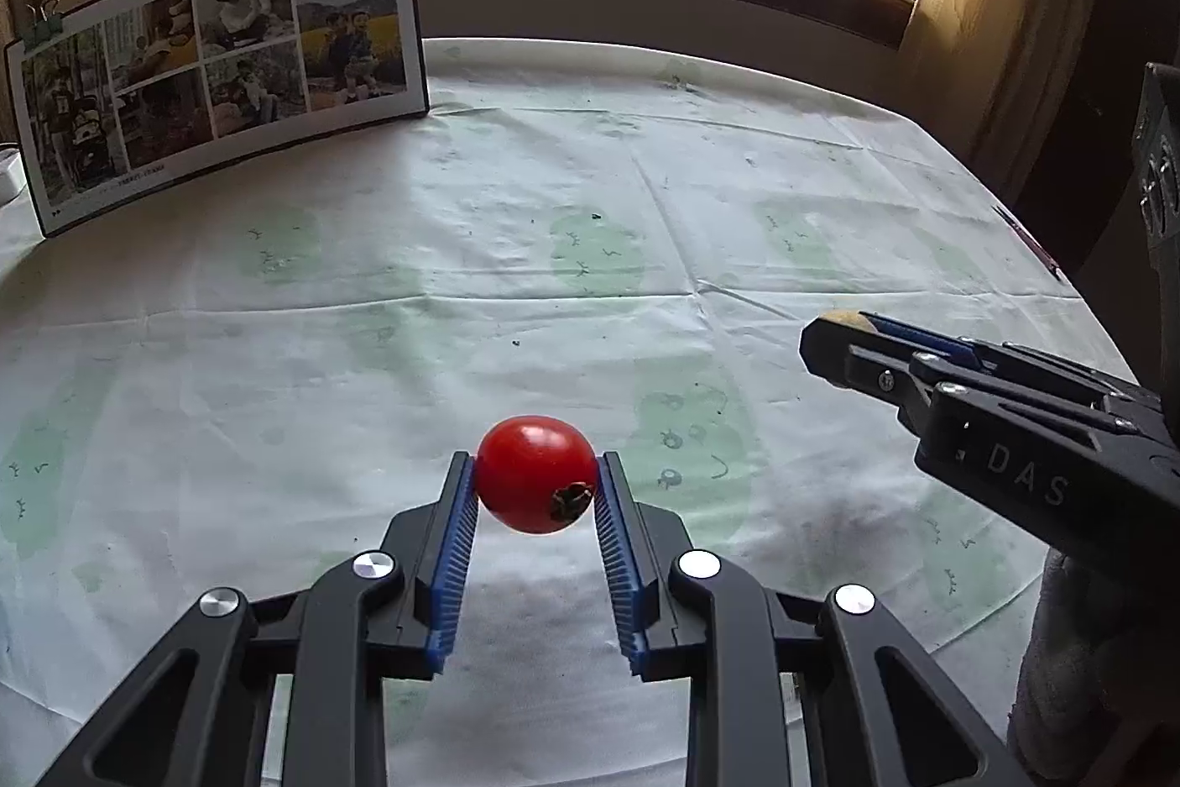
- Which is the more faraway one, the white tablecloth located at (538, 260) or the red tomato?
= white tablecloth
- Along the viewing direction, how far away is the tan fruit (millimeters)? Number only.
= 144
- How wide should I open the fingers to get around the red tomato (millimeters)? Number only.
= 27
- Range to the clipped photo board (millimeters)? Number only.
= 250
